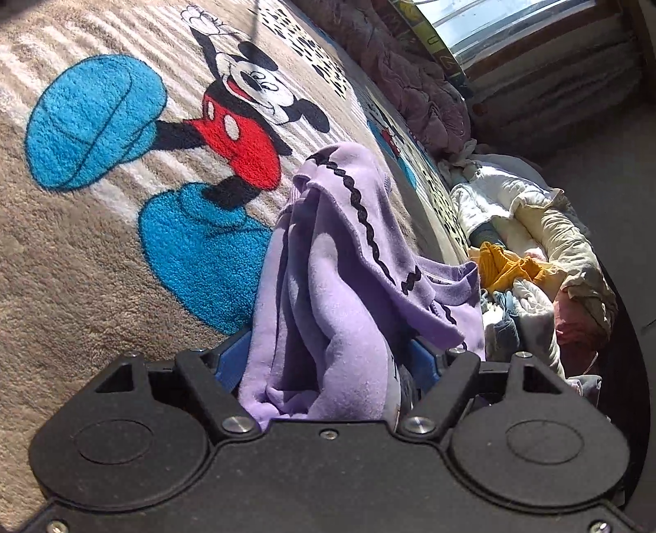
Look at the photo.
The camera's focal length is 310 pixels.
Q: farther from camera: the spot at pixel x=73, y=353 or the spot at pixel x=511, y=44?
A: The spot at pixel x=511, y=44 lies farther out.
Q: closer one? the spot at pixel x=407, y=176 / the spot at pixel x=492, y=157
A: The spot at pixel x=407, y=176 is closer to the camera.
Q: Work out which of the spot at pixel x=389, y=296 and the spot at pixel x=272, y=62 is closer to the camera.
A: Pretty sure it's the spot at pixel x=389, y=296.
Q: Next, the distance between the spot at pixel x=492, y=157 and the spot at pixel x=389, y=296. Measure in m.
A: Best guess: 1.355m.
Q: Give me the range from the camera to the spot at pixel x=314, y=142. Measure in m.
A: The depth is 0.301m.
